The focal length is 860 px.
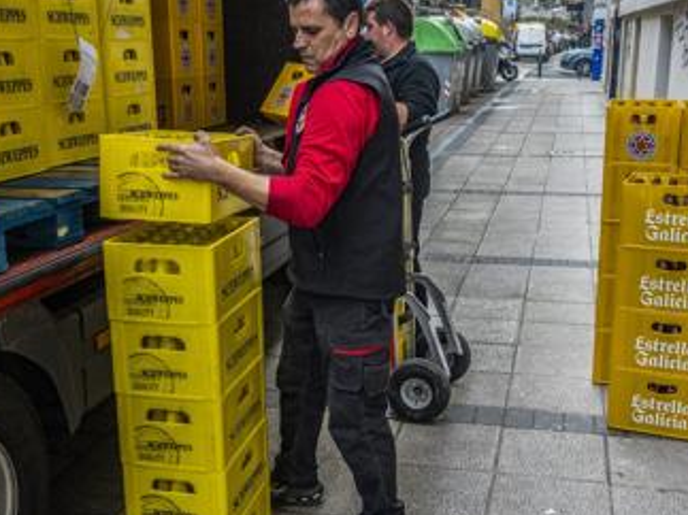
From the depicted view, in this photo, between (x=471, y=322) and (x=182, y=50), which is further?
(x=471, y=322)

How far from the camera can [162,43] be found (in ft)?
15.7

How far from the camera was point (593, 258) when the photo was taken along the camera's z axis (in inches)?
313

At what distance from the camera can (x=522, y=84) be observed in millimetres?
33719

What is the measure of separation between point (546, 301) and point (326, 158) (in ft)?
14.0

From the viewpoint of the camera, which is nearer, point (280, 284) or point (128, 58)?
point (128, 58)

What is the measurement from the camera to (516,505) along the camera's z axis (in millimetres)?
3854

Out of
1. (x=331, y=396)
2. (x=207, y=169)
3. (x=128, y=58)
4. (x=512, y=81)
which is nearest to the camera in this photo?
(x=207, y=169)

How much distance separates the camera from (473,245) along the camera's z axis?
847 centimetres

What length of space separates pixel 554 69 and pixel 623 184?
4456 cm

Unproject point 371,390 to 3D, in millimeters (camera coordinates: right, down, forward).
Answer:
(105, 494, 3218)

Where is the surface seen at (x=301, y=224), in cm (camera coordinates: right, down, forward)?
(-14, -11, 288)

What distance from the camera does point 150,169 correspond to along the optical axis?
9.38 feet

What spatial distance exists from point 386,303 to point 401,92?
1.96 metres

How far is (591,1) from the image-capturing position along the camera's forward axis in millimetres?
59106

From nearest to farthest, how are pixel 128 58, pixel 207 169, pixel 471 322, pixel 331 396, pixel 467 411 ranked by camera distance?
pixel 207 169
pixel 331 396
pixel 128 58
pixel 467 411
pixel 471 322

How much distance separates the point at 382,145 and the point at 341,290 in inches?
21.2

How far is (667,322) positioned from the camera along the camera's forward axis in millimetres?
4361

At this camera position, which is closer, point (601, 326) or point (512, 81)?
point (601, 326)

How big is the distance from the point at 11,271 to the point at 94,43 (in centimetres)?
129

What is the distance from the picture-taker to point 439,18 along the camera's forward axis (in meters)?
19.9

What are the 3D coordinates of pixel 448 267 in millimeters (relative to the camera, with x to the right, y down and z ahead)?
(945, 85, 7765)

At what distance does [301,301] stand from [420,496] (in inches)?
45.7
